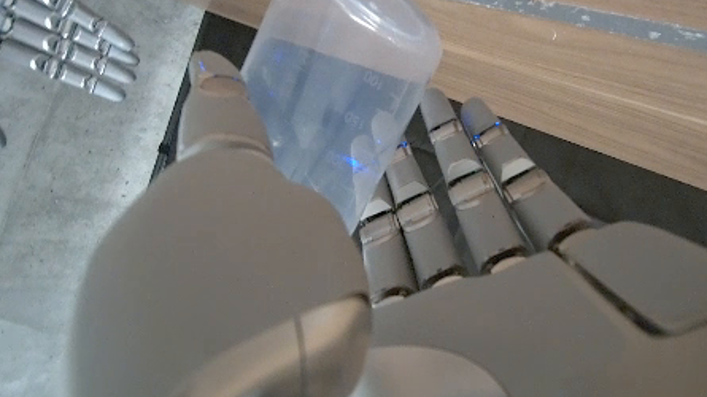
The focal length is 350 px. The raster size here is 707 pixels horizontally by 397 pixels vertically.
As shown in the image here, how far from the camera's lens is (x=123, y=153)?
97.5cm

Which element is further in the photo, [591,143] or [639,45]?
[591,143]

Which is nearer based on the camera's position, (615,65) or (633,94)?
(615,65)

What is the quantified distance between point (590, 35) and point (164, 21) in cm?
97.5

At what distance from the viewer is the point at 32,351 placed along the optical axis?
1019mm

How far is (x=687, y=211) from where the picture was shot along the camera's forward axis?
0.35 metres

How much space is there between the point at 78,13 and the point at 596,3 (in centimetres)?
43.4

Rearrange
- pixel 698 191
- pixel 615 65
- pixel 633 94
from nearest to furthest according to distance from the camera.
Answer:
pixel 615 65
pixel 633 94
pixel 698 191

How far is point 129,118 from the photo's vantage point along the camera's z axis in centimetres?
95.0

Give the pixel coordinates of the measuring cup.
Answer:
[329,72]

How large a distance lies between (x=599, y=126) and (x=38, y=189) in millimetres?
1091

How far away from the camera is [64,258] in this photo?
0.98 meters

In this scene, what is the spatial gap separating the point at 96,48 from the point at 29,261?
78.3cm

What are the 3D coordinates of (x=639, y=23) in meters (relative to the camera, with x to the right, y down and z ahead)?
(0.158, -0.089, 0.174)

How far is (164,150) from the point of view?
3.186 ft

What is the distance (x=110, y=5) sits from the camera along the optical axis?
0.83 metres

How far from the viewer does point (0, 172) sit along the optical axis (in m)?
0.83

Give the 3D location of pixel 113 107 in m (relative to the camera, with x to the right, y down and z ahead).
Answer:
(-0.560, -0.201, 0.919)
